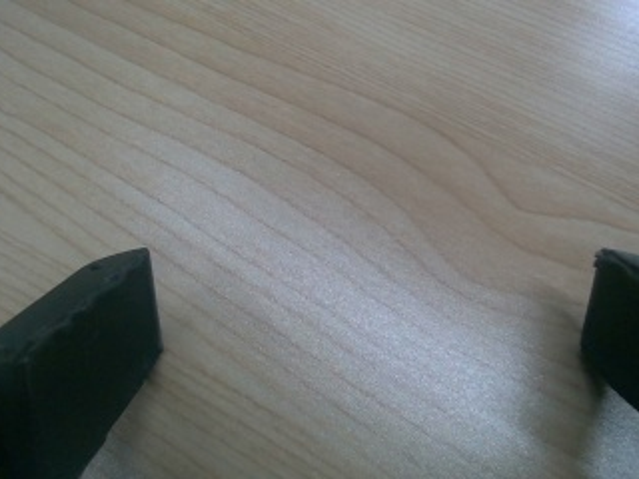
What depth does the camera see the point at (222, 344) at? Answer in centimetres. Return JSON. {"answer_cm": 9.8}
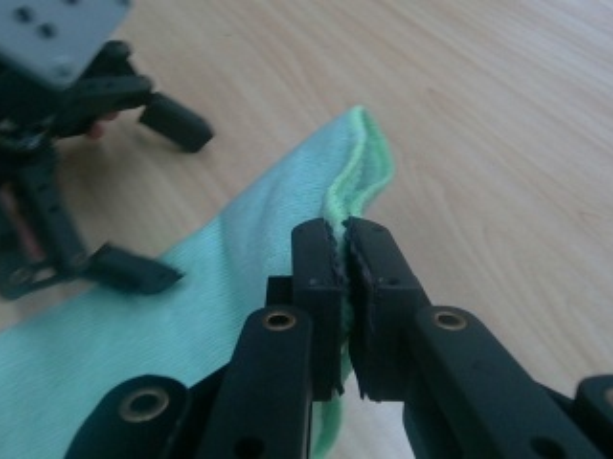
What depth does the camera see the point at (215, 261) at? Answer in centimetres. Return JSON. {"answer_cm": 21.3}
